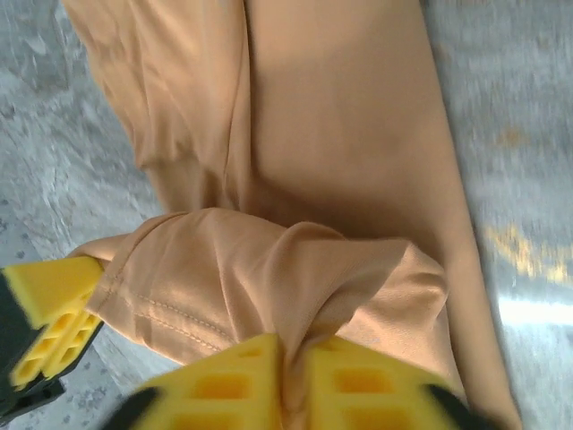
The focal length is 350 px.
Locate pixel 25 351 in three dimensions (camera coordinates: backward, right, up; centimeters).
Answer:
(-15.3, -11.6, -6.0)

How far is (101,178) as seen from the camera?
305mm

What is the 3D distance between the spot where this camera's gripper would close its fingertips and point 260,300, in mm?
18

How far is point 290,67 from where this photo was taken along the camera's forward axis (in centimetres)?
14.9

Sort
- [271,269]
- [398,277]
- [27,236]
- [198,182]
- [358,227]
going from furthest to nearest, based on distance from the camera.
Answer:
[27,236], [198,182], [358,227], [398,277], [271,269]

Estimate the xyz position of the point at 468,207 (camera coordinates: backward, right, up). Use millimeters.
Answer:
(-134, 70, 3)

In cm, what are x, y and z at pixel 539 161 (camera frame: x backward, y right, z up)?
(-11.5, 8.3, 1.8)

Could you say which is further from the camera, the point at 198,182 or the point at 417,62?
the point at 198,182

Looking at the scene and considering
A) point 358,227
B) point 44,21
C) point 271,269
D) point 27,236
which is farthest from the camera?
point 27,236

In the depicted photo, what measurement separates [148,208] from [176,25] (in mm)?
154

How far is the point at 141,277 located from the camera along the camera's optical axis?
0.163 meters

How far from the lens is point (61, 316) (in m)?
0.169

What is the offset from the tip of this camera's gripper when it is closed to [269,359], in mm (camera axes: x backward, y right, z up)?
(18, -5, 4)

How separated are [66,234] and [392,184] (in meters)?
0.424

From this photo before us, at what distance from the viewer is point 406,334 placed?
0.132 meters

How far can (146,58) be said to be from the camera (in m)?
0.186

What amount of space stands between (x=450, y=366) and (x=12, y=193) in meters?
0.577

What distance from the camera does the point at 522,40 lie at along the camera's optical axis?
0.104 meters

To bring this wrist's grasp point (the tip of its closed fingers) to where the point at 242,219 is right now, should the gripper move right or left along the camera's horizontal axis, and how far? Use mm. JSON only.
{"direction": "left", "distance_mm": 21}

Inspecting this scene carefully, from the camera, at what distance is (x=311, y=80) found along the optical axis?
0.472 feet

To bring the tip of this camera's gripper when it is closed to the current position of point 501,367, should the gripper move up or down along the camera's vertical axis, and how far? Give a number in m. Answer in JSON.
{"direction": "down", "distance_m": 0.031}

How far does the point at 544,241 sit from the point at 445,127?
5.4cm

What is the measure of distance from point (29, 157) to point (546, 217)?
0.471 m

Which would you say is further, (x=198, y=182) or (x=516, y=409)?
(x=198, y=182)

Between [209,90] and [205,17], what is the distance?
30mm

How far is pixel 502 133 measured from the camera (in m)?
0.117

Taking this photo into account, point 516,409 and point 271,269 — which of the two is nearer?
point 271,269
